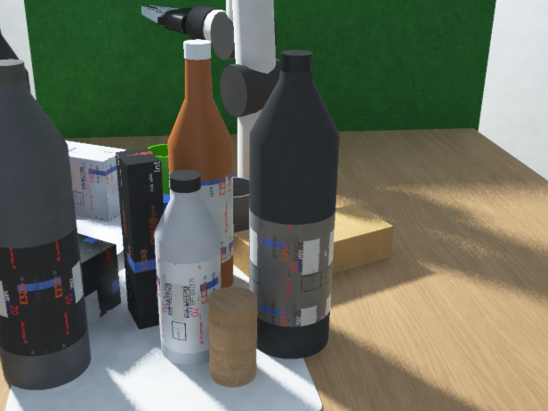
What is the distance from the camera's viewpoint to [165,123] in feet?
4.676

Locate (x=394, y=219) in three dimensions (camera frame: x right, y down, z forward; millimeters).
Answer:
(188, 22, 1043)

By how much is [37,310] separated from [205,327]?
16.5cm

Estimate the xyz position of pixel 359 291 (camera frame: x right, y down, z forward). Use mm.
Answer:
(107, 107, 836)

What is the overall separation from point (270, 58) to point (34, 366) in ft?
1.865

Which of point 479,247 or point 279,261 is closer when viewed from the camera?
point 279,261

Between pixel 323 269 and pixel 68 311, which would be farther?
pixel 323 269

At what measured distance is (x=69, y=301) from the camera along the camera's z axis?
0.630 meters

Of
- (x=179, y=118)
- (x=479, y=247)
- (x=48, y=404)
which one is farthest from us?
(x=479, y=247)

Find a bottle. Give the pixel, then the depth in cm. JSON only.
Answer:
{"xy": [28, 235], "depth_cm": 58.2}

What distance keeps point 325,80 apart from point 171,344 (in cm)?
88.3

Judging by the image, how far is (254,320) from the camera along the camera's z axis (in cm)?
64.2

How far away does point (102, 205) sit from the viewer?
1.004 meters

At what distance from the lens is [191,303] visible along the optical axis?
25.89 inches

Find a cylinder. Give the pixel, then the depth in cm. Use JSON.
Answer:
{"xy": [232, 336], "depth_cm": 63.2}

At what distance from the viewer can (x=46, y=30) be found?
4.334 feet

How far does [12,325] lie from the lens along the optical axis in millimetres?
617

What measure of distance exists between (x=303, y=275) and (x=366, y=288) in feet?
0.665

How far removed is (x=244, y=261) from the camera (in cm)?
86.0
